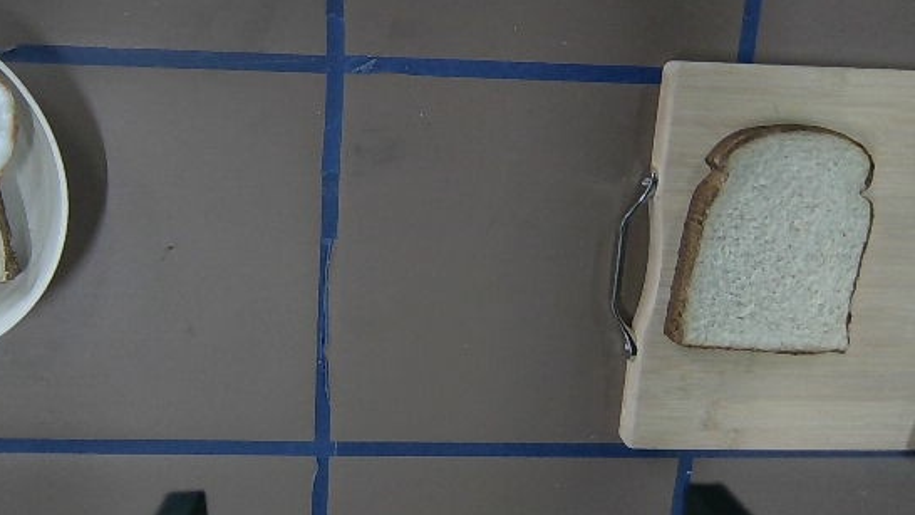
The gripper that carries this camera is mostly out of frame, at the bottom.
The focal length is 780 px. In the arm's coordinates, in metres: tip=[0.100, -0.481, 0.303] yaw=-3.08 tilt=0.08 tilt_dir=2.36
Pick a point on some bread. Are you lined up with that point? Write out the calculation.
Bread: at (778, 213)
Where the gripper would land: (375, 233)
Error right in the image ≈ 0.228 m
Error up in the image ≈ 0.009 m
Image right, in the arm's axes = (cos(yaw), sin(yaw)) = (cos(-3.08), sin(-3.08)) = (-0.998, -0.062)
Image up, in the arm's axes = (-sin(yaw), cos(yaw)) = (0.062, -0.998)
Move = error right × image right + error up × image up = 0.228 × (-0.998, -0.062) + 0.009 × (0.062, -0.998) = (-0.227, -0.023) m
Target = tip + move = (0.100, -0.481) + (-0.227, -0.023) = (-0.127, -0.504) m
Distance to move = √((-0.227)² + (-0.023)²) = 0.228 m
Lined up (within 0.02 m)? 0.228 ≥ 0.02, so no
